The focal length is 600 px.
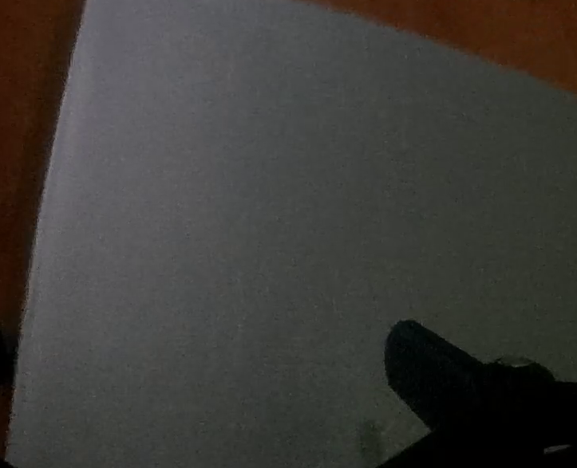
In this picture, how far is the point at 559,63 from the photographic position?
0.627 meters

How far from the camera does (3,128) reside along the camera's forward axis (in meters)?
0.312

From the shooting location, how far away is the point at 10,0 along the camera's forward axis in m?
0.362

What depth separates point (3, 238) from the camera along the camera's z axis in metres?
0.282

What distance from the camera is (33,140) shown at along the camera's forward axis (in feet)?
1.037

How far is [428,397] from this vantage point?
0.378 ft
